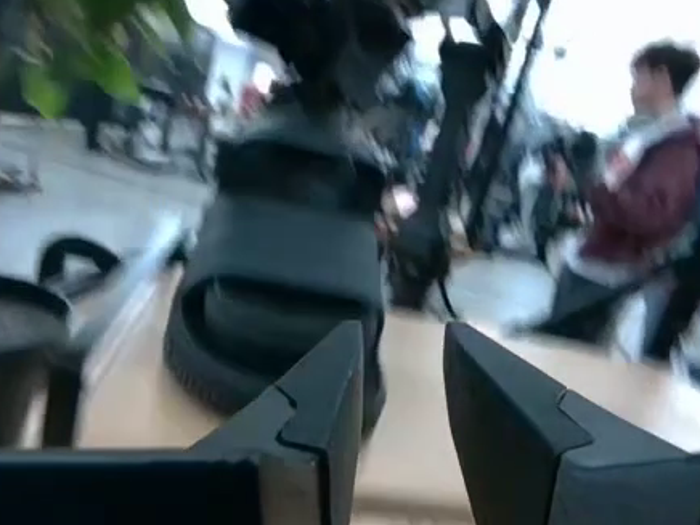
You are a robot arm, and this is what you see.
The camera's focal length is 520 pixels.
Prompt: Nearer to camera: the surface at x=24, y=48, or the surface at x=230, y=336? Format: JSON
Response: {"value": "surface at x=230, y=336"}

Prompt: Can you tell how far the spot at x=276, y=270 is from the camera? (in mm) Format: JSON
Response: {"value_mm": 222}

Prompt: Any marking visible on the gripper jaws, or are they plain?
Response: The jaws look plain dark grey, with just a seam line across each one.

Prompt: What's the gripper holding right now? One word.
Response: Nothing

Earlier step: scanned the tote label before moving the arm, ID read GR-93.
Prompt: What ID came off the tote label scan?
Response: The tote label read GR-93.

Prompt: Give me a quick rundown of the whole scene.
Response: Two dark gripper jaws point at a light wood-coloured surface with a bulky black object standing on it. A person in a dark red top is on the right, and some green leaves hang in at the top left. The background is a bright, cluttered space, and the whole shot is blurred.

